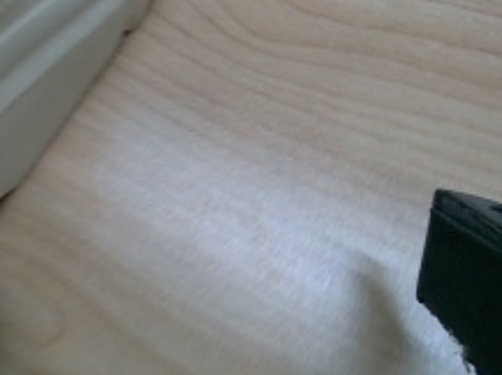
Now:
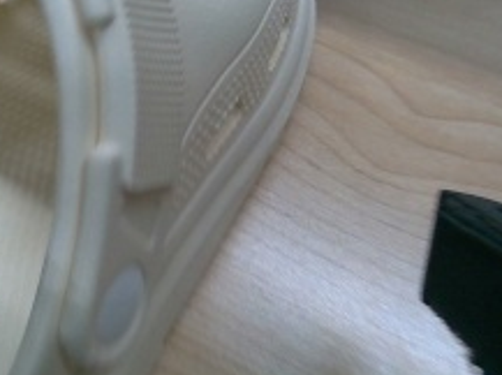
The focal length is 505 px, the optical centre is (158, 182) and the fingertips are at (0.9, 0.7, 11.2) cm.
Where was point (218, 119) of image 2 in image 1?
out of view
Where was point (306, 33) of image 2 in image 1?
out of view
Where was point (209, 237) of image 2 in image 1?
[41, 90]
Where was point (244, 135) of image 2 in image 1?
out of view
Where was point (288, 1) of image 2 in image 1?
out of view
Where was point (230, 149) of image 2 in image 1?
out of view
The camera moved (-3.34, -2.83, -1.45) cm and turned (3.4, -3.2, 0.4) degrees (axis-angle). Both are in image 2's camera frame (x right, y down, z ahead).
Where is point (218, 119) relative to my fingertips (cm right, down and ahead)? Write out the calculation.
Same point in image 1: out of view, so can't triangulate
Depth ≈ 13.0 cm
Right of the camera = (x - centre x) × depth / focal length = (218 - 158) × 13.0 / 505 = 1.5 cm
Down from the camera = (y - centre y) × depth / focal length = (119 - 182) × 13.0 / 505 = -1.6 cm
From the fingertips = (right, down, depth) - fingertips = (1.5, -1.6, 13.0) - (0.9, 0.7, 11.2) = (0.6, -2.3, 1.8) cm
If I closed now, would that point be between the fingertips? no
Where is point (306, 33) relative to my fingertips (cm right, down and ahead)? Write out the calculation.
Same point in image 1: out of view, so can't triangulate
Depth ≈ 16.5 cm
Right of the camera = (x - centre x) × depth / focal length = (306 - 158) × 16.5 / 505 = 4.8 cm
Down from the camera = (y - centre y) × depth / focal length = (33 - 182) × 16.5 / 505 = -4.9 cm
From the fingertips = (right, down, depth) - fingertips = (4.8, -4.9, 16.5) - (0.9, 0.7, 11.2) = (3.9, -5.6, 5.3) cm
If I closed now, would that point be between the fingertips? no
